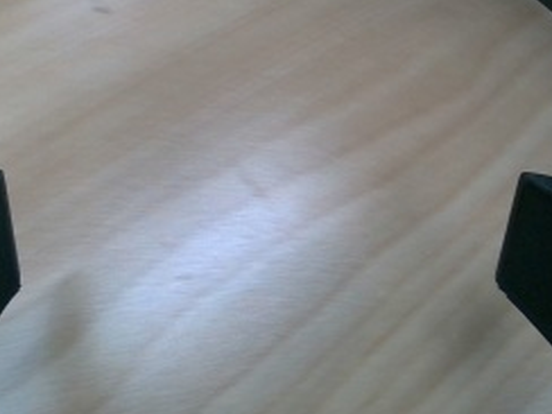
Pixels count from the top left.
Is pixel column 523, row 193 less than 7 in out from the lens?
Yep
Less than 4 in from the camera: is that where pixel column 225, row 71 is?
Nope
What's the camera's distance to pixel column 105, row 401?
The estimated depth of pixel column 105, row 401 from the camera is 4.1 in.
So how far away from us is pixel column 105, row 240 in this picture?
The range from the camera to pixel column 105, row 240 is 4.6 in.
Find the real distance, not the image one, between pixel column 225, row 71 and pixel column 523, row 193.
As the crow flies, pixel column 225, row 71 to pixel column 523, row 193 is 3.4 in.
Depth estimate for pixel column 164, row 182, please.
The estimated depth of pixel column 164, row 182 from the camera is 5.0 in.
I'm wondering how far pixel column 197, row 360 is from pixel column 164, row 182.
distance from pixel column 164, row 182 to pixel column 197, row 360 is roughly 1.8 in
